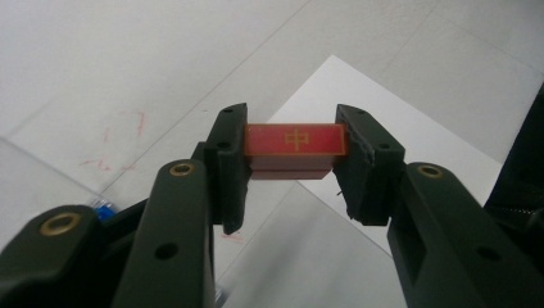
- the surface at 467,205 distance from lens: 6.5 centimeters
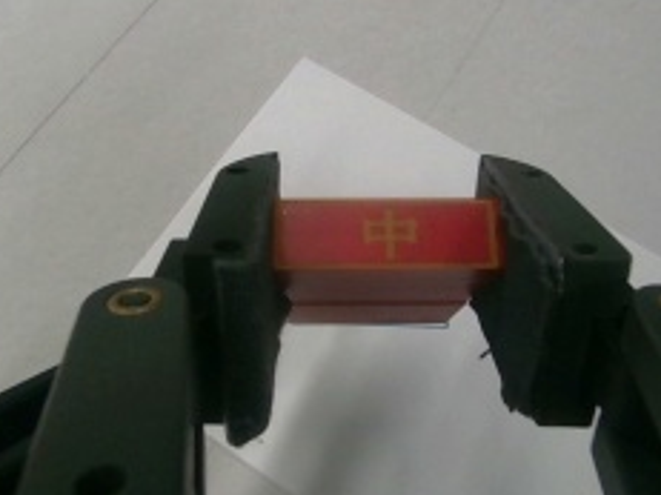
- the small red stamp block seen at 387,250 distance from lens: 9.9 centimeters
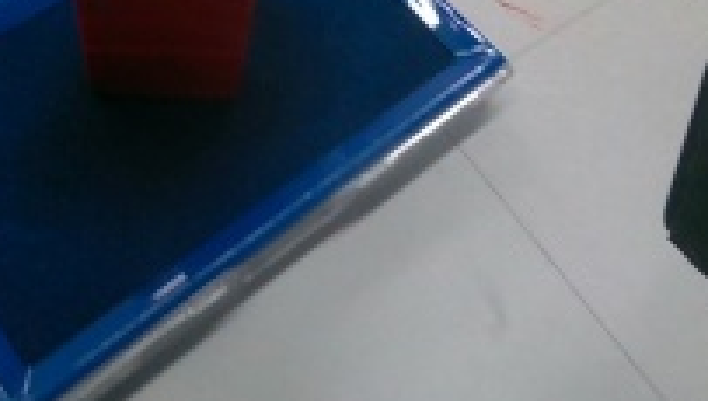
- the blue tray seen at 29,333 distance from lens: 13.9 centimeters
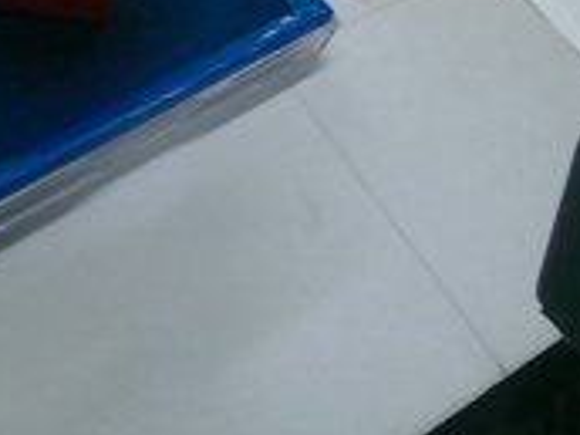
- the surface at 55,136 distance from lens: 17.1 centimeters
